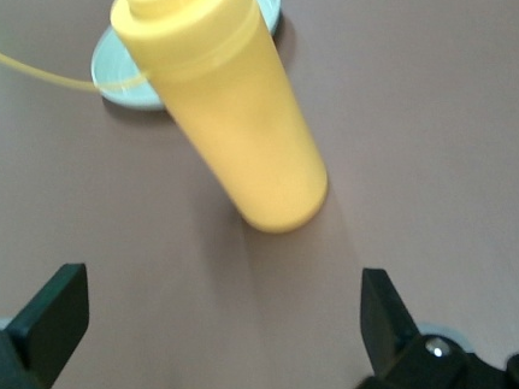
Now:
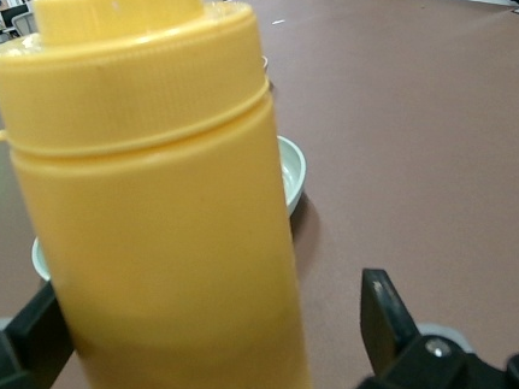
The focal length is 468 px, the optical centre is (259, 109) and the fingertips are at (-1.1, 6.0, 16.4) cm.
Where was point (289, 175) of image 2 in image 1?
[267, 0]
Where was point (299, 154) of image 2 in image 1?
out of view
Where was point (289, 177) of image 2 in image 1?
[268, 2]
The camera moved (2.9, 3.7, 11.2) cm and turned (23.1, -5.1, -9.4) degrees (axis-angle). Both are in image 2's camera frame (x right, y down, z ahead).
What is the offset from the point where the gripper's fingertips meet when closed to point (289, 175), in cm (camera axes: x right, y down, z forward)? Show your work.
Match in image 1: (267, 0)
Lens distortion: small
With the camera's turn undone = (267, 0) rotated by (-23.1, 5.1, 9.4) degrees = (311, 197)
Disparity in x = 311 - 289 = 22 px
Pixels from centre = 311 - 259 = 52 px
Depth = (focal length × move right - pixels from centre × move ahead) / disparity = (468 × 2.9 - 52 × 11.2) / 22 = (1357.2 - 582.4) / 22 = 774.8 / 22 = 35.2 cm
Right of the camera = (x - centre x) × depth / focal length = (289 - 259) × 35.2 / 468 = 2.3 cm
Down from the camera = (y - centre y) × depth / focal length = (175 - 109) × 35.2 / 468 = 5.0 cm
Offset = (right, down, depth) - fingertips = (2.3, 5.0, 35.2) - (-1.1, 6.0, 16.4) = (3.4, -1.0, 18.8) cm
Between the fingers? no
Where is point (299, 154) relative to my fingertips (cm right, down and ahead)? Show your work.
Match in image 1: out of view, so can't triangulate
Estimated depth ≈ 34.1 cm
Right of the camera = (x - centre x) × depth / focal length = (299 - 259) × 34.1 / 468 = 2.9 cm
Down from the camera = (y - centre y) × depth / focal length = (154 - 109) × 34.1 / 468 = 3.3 cm
Offset = (right, down, depth) - fingertips = (2.9, 3.3, 34.1) - (-1.1, 6.0, 16.4) = (4.0, -2.7, 17.7) cm
Between the fingers? no
